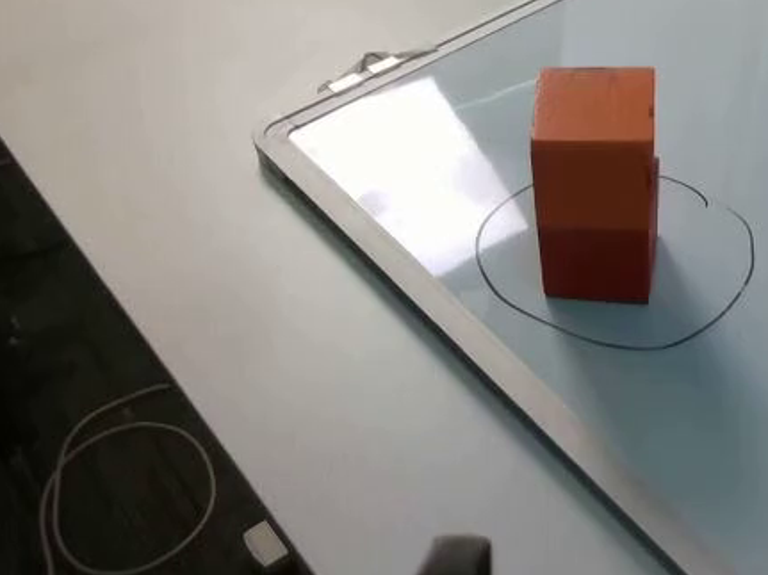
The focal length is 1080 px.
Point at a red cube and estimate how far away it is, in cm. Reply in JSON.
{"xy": [594, 260], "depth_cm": 48.7}
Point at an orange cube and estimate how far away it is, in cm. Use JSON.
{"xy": [594, 152], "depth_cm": 43.5}
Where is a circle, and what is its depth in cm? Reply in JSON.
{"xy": [736, 260], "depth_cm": 52.4}
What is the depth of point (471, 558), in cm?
10.9
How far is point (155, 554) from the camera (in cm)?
127.3
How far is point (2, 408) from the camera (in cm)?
142.6
